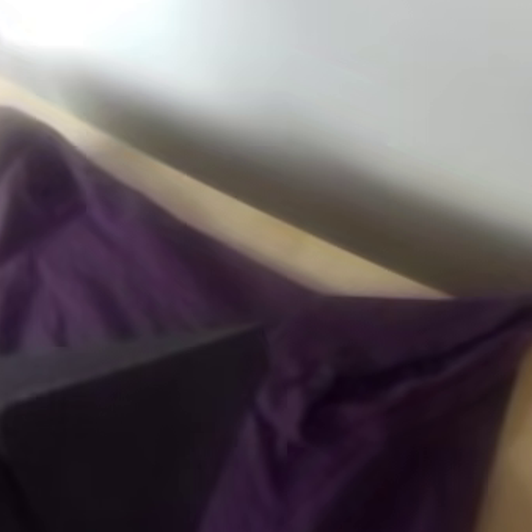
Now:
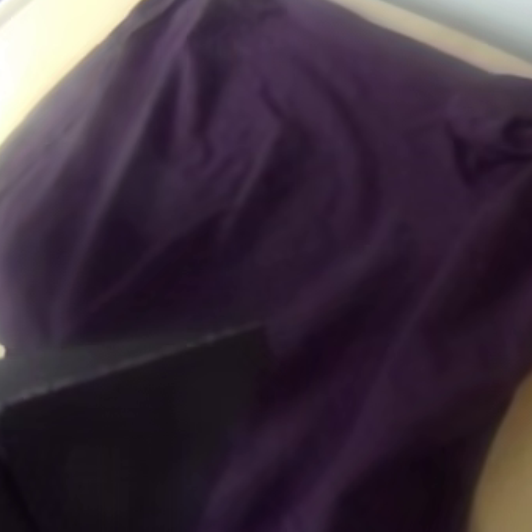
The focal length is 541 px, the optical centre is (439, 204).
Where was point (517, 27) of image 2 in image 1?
[385, 179]
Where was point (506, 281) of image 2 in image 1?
out of view
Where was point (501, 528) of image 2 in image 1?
out of view
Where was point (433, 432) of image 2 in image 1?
out of view
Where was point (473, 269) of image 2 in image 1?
out of view
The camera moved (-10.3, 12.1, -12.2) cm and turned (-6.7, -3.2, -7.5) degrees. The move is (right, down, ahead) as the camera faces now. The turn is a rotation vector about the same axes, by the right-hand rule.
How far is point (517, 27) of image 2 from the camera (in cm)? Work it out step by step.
In image 1: (385, 179)
Lens distortion: too large to triangulate
Depth by eye ≈ 58.9 cm
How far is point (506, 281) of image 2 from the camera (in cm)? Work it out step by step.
In image 1: out of view, so can't triangulate
Depth by eye ≈ 32.4 cm
